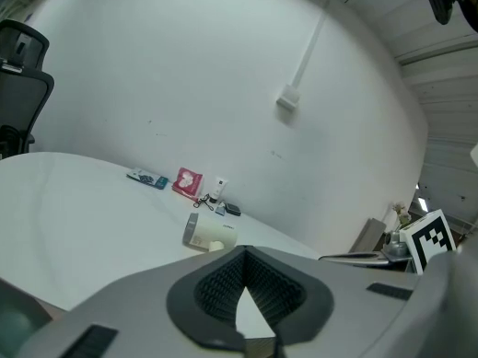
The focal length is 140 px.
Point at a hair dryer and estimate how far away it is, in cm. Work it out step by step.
Pixel: (207, 233)
Opposite edges: (186, 226), (235, 241)
Span in the image = sqrt((235 - 186)^2 + (241 - 226)^2) = 51 px
Actual span: about 11.3 cm
Distance from the camera = focal length * actual span / span in the image = 140 * 11.3 / 51 = 31.0 cm
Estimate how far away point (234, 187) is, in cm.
62.2
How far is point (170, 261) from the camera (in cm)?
22.9
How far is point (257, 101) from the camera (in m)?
0.562
